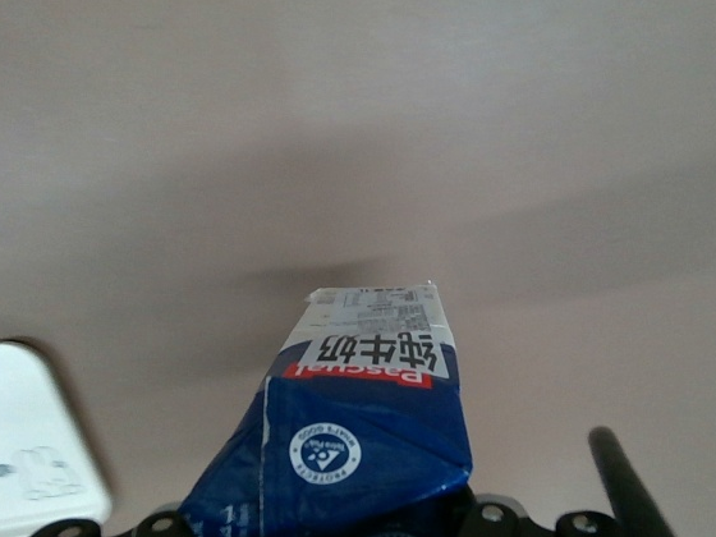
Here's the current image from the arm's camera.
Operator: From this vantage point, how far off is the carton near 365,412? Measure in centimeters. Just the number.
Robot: 13.1
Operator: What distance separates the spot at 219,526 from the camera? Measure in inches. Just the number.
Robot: 4.3
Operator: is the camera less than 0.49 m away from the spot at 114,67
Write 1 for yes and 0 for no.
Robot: 1
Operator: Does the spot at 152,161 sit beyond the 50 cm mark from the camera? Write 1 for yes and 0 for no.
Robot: 0
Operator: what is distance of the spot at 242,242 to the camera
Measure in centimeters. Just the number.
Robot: 43.2
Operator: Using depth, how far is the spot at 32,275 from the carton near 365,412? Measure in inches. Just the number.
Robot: 17.0
